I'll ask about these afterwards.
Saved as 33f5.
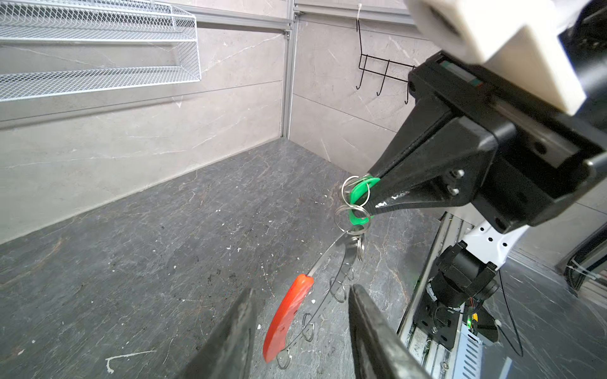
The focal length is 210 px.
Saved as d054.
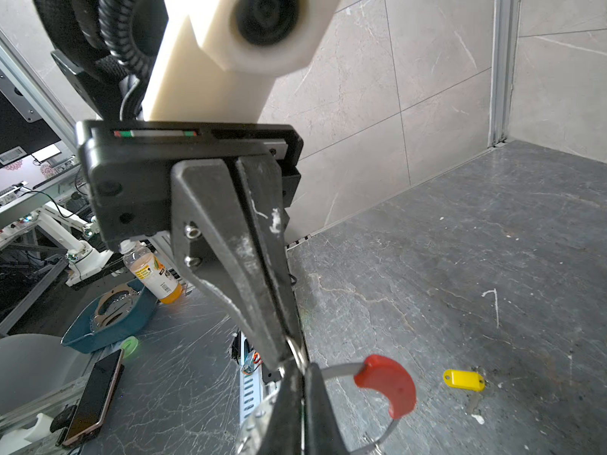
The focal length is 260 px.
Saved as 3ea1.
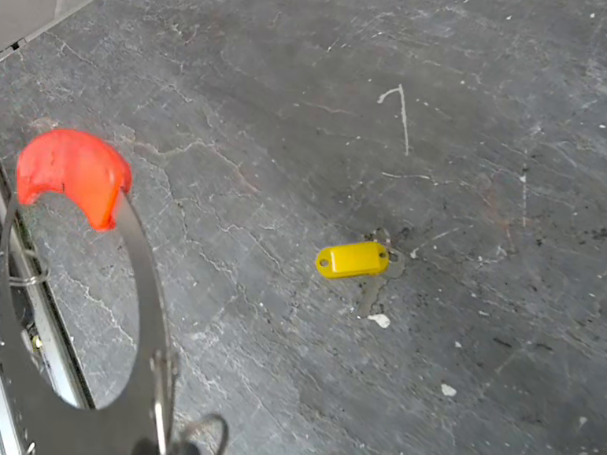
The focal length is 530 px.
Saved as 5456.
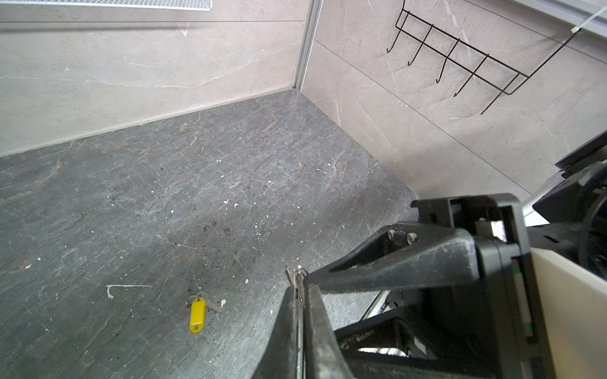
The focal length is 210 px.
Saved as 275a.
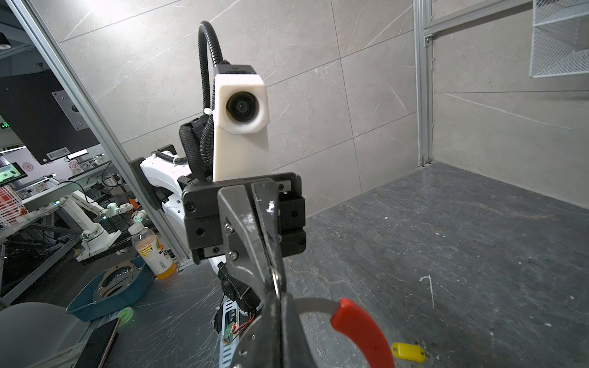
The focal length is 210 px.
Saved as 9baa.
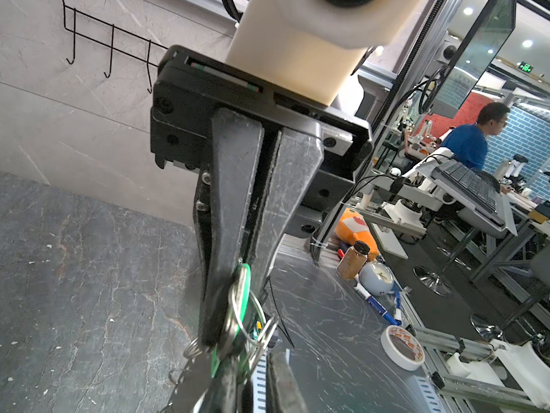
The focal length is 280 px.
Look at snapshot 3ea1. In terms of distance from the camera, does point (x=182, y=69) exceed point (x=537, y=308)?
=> Yep
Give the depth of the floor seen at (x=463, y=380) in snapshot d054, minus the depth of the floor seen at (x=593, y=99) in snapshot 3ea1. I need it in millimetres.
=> -105 mm
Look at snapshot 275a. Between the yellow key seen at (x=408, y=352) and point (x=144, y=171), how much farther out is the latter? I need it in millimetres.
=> 91 mm
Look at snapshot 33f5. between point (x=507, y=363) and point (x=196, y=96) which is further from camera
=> Point (x=196, y=96)
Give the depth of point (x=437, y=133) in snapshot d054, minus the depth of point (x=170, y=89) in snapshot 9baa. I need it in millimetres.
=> 646 mm
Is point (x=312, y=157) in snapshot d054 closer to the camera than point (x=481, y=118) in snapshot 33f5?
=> Nope
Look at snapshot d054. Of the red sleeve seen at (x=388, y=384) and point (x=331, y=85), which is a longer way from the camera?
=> Point (x=331, y=85)
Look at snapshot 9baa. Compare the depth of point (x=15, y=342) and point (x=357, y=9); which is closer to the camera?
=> Point (x=357, y=9)
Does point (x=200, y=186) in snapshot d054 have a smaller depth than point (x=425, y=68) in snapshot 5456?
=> Yep
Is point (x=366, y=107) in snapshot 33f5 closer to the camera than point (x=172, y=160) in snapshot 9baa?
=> Nope
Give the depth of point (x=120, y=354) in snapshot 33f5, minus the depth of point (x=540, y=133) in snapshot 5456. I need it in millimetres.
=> -153 mm
